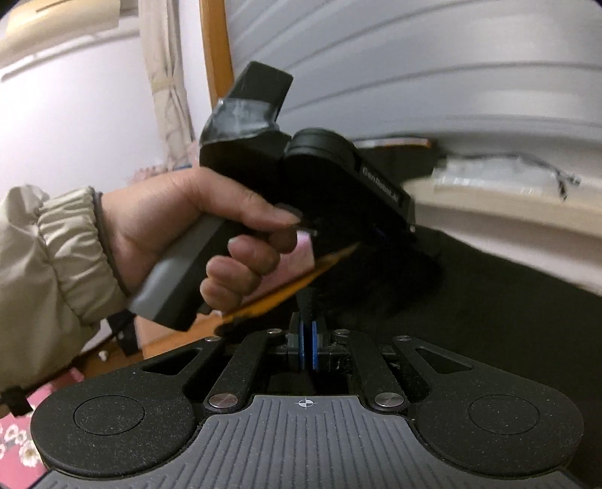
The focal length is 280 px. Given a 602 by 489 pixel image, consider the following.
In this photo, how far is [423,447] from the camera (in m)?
0.041

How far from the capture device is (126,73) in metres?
1.187

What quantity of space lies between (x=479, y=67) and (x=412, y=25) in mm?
146

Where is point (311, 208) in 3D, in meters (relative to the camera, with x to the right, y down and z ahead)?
(0.005, -0.028, 0.185)

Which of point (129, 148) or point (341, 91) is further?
point (129, 148)

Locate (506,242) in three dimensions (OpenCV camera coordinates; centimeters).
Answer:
(28.6, -1.4, 32.6)

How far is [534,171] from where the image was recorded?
0.304 meters

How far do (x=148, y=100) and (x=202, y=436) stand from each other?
1813 millimetres

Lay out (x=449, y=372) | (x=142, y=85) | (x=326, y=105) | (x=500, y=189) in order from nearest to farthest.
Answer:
(x=449, y=372), (x=500, y=189), (x=326, y=105), (x=142, y=85)

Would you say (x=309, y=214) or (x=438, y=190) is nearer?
(x=309, y=214)

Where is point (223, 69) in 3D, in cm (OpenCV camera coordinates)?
(-30.5, -69.8, 89.3)

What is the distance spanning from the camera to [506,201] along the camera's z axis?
0.277 m

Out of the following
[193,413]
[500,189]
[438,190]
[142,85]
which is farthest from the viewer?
[142,85]

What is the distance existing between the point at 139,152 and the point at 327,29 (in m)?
1.350

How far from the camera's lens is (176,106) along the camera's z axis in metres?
1.147

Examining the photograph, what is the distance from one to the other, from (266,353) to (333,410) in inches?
1.46

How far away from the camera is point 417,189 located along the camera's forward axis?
384mm

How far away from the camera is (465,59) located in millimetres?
312

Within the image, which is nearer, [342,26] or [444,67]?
[444,67]

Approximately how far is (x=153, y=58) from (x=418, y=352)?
159.6 centimetres

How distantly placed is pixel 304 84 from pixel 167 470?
0.742 meters

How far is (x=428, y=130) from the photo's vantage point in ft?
1.378

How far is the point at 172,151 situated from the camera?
1219 mm
